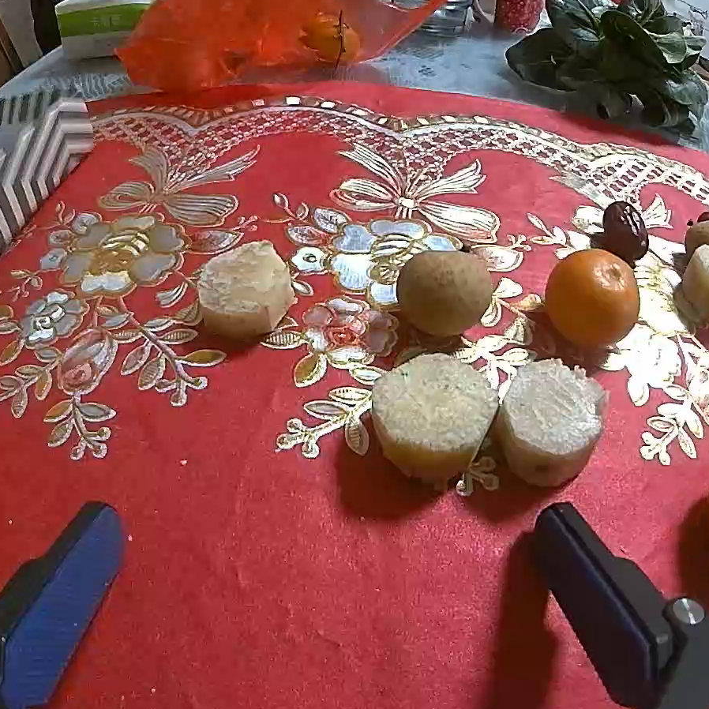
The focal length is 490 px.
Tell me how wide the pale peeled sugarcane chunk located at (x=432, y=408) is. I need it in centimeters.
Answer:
2.9 cm.
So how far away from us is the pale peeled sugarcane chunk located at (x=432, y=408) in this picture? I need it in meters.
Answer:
0.111 m.
